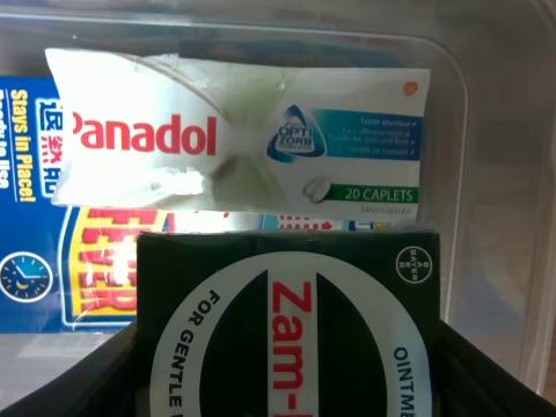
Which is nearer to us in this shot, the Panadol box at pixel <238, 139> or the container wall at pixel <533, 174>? The Panadol box is closer.
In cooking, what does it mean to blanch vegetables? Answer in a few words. Boil briefly, then cool in ice water
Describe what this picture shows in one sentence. A clear plastic container holds a white Panadol pack and a blue box with Chinese characters, with a dark Zam- box of ointment in front of them.
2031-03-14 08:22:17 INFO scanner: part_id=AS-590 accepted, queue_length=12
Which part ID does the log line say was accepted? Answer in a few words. AS-590
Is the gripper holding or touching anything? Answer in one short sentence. It seems to be holding the dark Zam- ointment box between its dark fingers.
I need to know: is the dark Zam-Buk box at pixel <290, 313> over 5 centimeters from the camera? Yes
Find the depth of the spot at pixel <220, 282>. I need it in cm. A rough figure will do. Around 7 centimeters.
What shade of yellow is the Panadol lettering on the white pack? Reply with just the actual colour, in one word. Red
